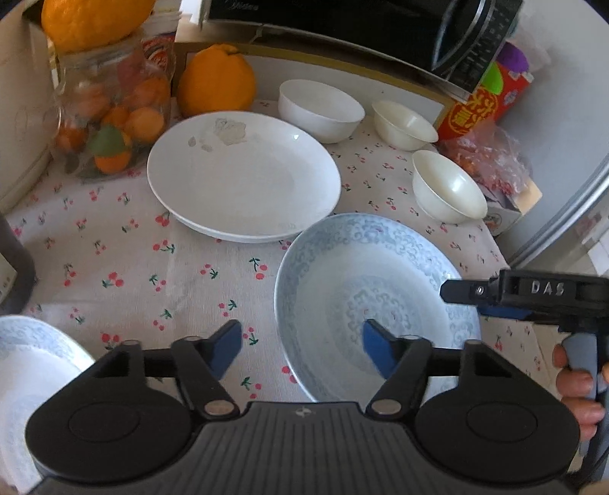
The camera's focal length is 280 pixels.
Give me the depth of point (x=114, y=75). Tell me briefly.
Around 15.8 cm.
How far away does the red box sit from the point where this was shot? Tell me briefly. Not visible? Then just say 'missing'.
About 53.5 cm.
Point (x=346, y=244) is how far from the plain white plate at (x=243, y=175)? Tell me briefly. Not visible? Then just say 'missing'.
11.8 cm or so.
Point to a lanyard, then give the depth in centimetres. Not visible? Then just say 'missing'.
missing
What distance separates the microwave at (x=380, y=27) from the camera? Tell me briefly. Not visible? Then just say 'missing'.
27.3 cm, roughly.
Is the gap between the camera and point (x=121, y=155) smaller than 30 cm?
yes
